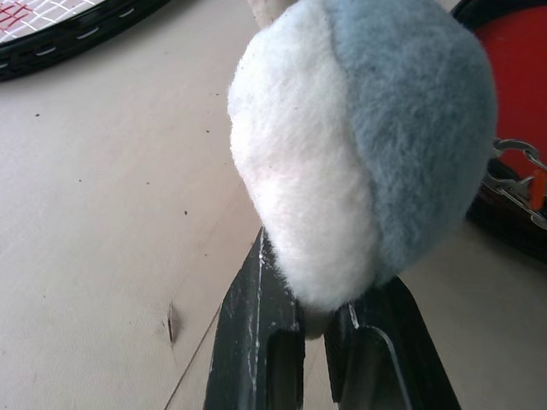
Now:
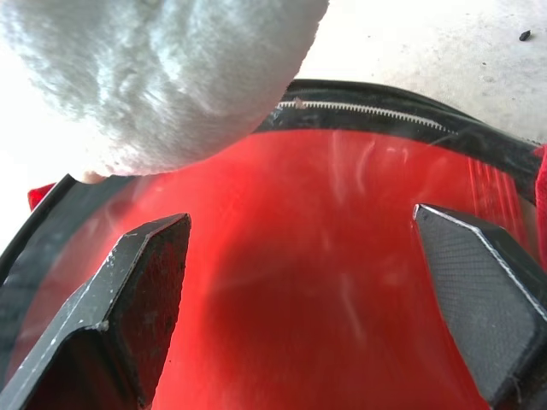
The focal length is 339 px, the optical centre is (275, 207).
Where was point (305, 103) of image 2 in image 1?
out of view
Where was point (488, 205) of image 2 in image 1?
out of view
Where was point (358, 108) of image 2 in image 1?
out of view
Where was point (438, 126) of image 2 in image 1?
out of view
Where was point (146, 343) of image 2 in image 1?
on the gripper
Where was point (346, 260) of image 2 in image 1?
out of view
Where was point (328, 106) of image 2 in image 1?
out of view
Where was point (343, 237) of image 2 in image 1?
out of view
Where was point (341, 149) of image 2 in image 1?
out of view
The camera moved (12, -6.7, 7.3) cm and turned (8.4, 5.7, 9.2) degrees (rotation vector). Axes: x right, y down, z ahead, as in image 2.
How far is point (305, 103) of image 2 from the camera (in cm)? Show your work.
Match in image 1: out of view, so can't triangulate
Depth ≈ 13.2 cm
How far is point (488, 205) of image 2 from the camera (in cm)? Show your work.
Match in image 1: out of view, so can't triangulate
Depth ≈ 10.5 cm
